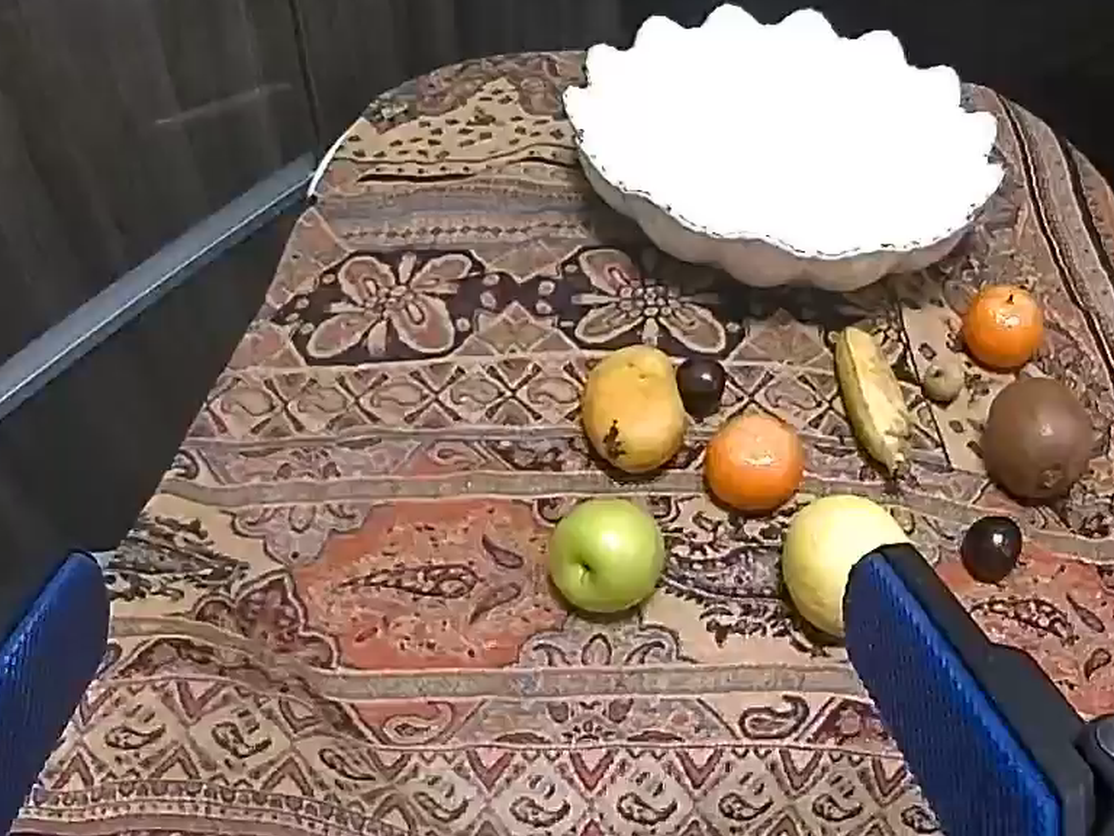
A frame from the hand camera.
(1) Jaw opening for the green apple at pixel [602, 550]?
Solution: 4.8 cm
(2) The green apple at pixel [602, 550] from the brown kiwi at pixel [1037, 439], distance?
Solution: 21.8 cm
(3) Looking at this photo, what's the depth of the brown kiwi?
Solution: 35.7 cm
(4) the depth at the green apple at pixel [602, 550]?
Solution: 34.4 cm
